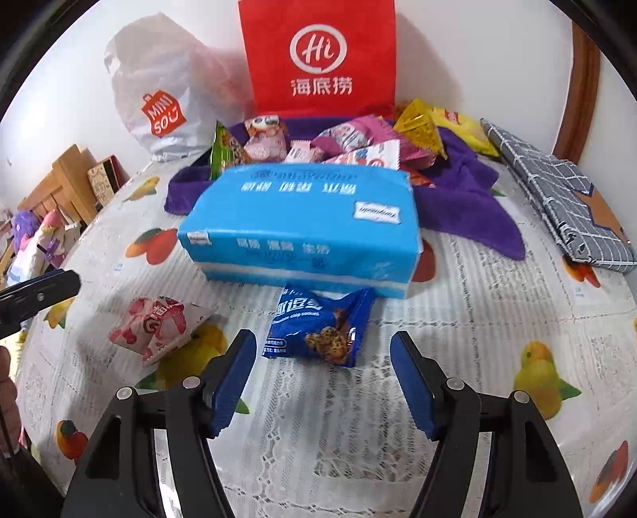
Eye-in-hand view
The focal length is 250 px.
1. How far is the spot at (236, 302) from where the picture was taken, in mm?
about 170 millimetres
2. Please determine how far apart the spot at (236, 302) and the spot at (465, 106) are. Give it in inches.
about 20.9 inches
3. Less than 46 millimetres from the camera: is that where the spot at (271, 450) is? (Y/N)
N
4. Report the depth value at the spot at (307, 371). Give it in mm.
about 137 millimetres
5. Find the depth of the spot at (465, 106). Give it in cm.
about 35.1 centimetres
